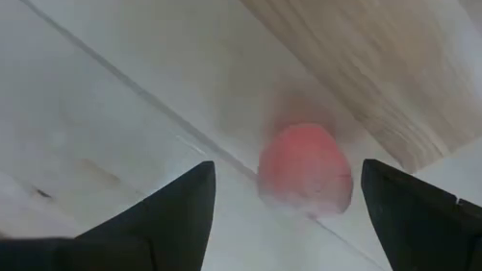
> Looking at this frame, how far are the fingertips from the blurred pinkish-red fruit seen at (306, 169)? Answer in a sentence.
The gap between the jaw tips and the blurred pinkish-red fruit seen at (306, 169) is about 1.0 cm.
